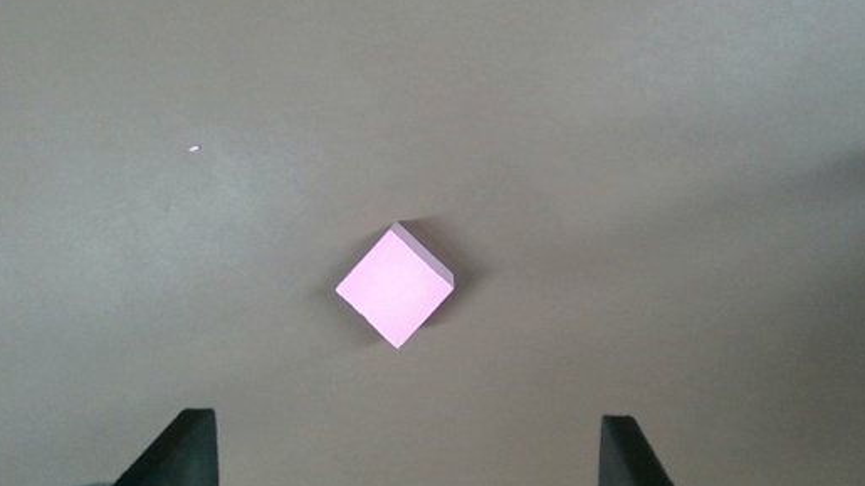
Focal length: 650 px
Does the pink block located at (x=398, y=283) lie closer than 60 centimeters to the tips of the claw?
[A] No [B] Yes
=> [B] Yes
